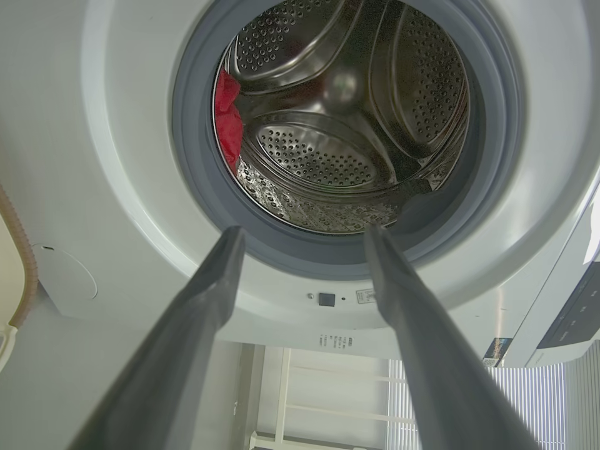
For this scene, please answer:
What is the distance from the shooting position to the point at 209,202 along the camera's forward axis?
0.371 metres

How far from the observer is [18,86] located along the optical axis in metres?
0.309

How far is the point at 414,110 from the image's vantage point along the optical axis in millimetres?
616

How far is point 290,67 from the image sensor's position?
61.9cm

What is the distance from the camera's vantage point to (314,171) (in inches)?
29.38

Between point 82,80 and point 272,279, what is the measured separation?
30.5 centimetres

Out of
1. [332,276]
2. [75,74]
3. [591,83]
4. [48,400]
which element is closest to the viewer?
[591,83]

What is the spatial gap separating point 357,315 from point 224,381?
122.9cm

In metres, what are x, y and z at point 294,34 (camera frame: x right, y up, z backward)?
(-0.013, 0.374, -0.593)

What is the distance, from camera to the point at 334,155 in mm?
717

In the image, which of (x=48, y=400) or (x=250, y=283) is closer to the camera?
(x=250, y=283)

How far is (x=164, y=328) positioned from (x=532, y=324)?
17.99 inches

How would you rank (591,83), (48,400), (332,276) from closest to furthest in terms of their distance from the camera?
(591,83)
(332,276)
(48,400)

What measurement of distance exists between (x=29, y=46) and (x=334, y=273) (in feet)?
1.304

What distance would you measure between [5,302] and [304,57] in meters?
0.598

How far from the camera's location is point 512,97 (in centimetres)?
25.4

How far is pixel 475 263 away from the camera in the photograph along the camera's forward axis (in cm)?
35.5

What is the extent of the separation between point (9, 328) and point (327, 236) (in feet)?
1.253

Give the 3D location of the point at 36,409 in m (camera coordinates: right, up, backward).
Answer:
(-0.452, -0.316, -0.527)

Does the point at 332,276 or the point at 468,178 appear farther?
the point at 332,276

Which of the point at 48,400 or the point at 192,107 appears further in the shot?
the point at 48,400

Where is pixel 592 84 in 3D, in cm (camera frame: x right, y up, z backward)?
(24.3, 11.7, -23.6)

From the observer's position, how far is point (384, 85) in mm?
603
